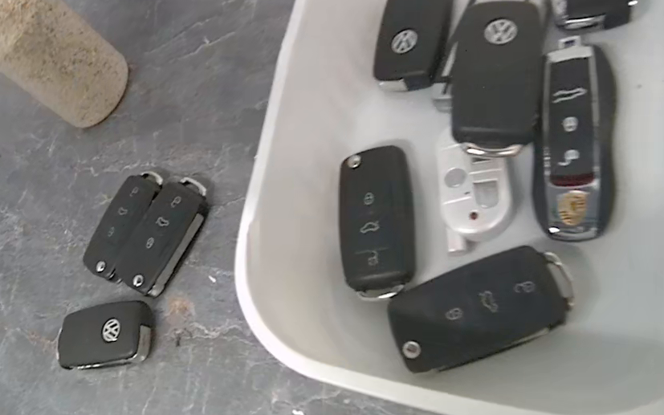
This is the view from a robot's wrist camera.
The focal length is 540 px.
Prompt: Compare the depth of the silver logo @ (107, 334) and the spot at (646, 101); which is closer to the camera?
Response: the spot at (646, 101)

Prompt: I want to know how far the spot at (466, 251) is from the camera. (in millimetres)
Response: about 243 millimetres

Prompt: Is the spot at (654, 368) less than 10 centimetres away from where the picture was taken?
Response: no

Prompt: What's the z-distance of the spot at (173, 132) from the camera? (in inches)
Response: about 13.8 inches

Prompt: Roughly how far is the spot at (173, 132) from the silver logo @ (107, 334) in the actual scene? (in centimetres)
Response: about 13.2 centimetres

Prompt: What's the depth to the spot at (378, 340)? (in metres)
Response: about 0.245 metres

